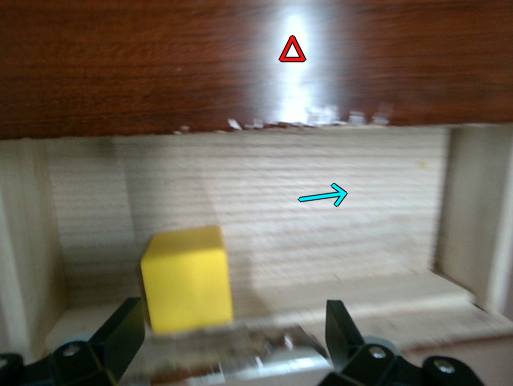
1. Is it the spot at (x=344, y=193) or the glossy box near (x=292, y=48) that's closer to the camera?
The glossy box near (x=292, y=48).
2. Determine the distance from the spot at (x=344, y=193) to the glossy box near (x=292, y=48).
137 millimeters.
